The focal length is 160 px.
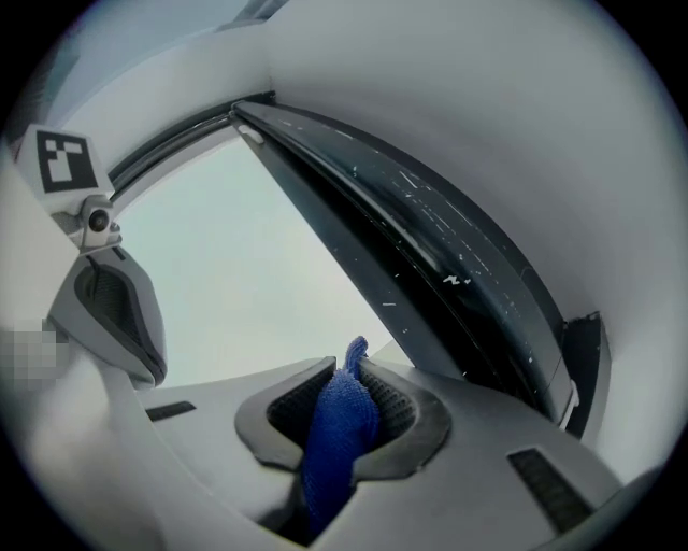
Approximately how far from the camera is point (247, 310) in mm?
161

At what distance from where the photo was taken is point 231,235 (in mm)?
206

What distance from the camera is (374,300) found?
8.7 centimetres

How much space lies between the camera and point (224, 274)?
0.18 m

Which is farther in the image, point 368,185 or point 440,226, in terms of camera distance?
point 368,185

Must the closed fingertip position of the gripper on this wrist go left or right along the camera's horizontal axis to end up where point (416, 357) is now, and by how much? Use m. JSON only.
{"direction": "right", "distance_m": 0.044}

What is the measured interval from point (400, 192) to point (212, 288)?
223 millimetres

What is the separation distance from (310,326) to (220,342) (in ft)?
0.34

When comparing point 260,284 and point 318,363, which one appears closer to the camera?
point 318,363

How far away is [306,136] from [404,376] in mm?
207

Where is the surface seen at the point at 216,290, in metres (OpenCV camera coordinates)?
(-0.158, 0.018, 0.169)

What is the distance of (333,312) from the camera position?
0.544ft

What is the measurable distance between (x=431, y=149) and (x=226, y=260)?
29.4 centimetres

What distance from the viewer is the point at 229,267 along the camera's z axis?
7.21 inches

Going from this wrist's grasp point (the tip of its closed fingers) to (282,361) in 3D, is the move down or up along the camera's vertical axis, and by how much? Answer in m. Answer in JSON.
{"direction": "down", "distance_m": 0.030}

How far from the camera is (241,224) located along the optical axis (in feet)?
0.71

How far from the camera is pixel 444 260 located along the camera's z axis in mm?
70

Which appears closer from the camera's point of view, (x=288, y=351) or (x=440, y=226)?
(x=440, y=226)

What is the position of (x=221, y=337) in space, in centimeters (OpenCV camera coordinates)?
(-13.4, 6.7, 14.6)

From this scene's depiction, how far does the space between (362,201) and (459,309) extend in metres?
0.08

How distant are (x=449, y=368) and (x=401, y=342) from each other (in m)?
0.03

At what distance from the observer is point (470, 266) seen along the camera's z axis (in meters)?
0.06

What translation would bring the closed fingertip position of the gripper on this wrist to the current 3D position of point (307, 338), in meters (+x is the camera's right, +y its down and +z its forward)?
(-0.030, 0.009, 0.046)

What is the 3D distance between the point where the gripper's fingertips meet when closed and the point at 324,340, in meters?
0.05

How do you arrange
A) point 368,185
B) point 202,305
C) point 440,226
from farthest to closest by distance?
1. point 202,305
2. point 368,185
3. point 440,226

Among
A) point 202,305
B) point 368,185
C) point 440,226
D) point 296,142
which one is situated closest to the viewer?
point 440,226

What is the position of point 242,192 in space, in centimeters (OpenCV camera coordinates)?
(-18.9, -15.4, 25.1)
